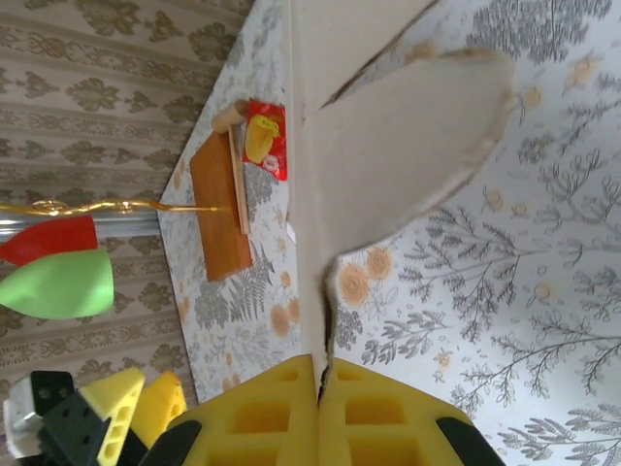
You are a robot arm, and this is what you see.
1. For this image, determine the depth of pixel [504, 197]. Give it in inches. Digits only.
10.2
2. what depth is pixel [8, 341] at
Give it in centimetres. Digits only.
66.7
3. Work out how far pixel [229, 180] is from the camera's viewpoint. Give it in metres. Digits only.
0.541
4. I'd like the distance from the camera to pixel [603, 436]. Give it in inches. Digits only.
8.6
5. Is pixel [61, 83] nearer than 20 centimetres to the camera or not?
No
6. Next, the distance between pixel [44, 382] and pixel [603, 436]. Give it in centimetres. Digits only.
40.8
